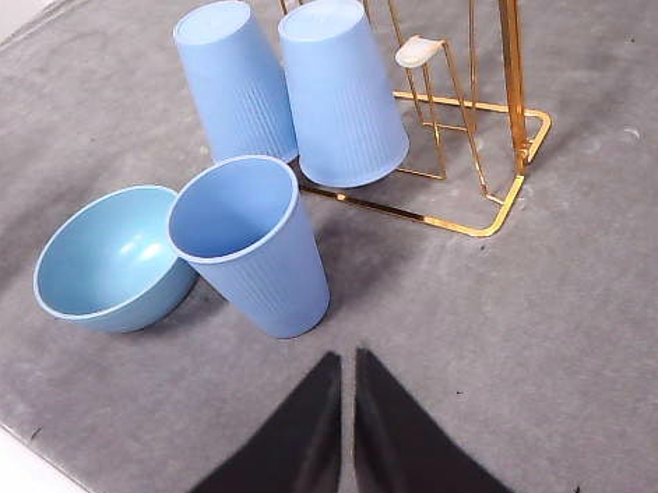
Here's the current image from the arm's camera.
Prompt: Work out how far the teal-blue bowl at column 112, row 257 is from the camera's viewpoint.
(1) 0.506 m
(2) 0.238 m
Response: (1) 0.506 m

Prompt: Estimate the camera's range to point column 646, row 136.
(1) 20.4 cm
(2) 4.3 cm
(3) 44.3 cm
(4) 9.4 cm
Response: (3) 44.3 cm

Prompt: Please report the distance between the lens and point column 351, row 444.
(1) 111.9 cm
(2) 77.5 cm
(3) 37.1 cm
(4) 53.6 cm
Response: (3) 37.1 cm

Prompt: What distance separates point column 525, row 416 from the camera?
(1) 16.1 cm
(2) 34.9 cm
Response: (2) 34.9 cm

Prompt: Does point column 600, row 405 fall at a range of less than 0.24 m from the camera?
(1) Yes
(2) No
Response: (2) No

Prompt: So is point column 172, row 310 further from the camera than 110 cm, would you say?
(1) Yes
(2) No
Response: (2) No

